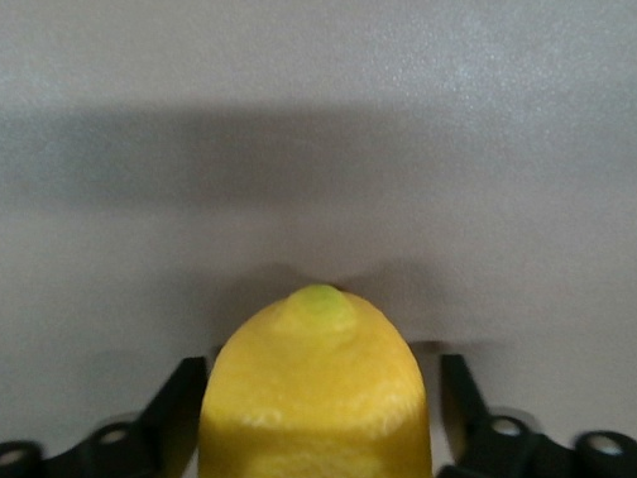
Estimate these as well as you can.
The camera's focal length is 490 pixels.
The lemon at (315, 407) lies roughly 2.0 inches from the fingertips.
